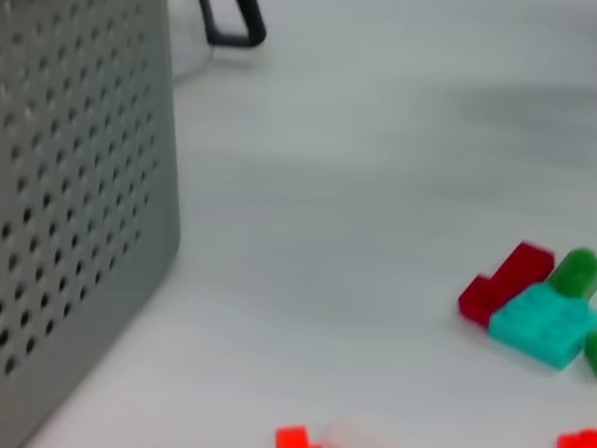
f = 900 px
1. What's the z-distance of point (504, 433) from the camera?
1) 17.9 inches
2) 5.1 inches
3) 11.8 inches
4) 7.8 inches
3
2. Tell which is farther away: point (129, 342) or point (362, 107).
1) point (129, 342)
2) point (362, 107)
2
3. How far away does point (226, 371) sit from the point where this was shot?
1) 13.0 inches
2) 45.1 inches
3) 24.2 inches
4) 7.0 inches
1
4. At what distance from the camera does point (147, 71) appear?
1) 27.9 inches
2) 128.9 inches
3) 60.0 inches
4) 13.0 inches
4
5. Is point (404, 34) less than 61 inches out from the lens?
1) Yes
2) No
1
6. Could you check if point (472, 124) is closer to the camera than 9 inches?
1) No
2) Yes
1
